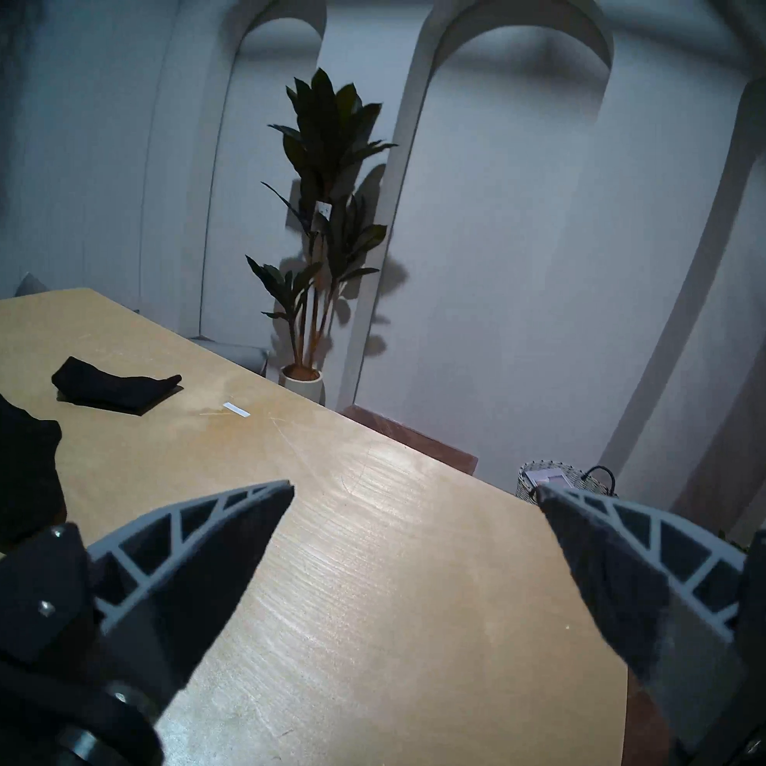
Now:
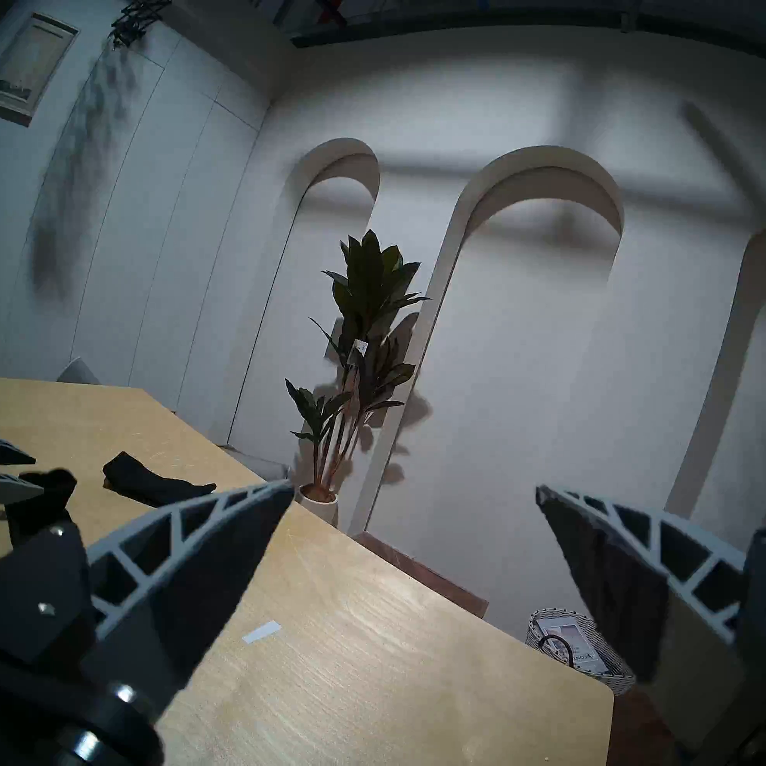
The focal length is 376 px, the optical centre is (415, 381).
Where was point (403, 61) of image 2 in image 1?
out of view
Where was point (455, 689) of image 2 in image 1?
[465, 558]
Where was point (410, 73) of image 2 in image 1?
out of view
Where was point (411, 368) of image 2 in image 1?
[382, 229]
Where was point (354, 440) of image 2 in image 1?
[330, 315]
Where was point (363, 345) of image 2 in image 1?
[326, 207]
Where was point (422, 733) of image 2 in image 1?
[438, 612]
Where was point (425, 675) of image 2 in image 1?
[433, 547]
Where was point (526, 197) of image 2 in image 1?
[501, 24]
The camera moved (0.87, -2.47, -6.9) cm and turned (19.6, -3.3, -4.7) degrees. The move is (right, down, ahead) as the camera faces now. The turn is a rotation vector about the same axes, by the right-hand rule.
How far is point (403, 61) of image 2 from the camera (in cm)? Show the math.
In image 1: out of view, so can't triangulate
Estimated depth ≈ 207.2 cm
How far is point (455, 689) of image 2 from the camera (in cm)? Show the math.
In image 1: (465, 558)
Lens distortion: too large to triangulate
Estimated depth ≈ 35.6 cm
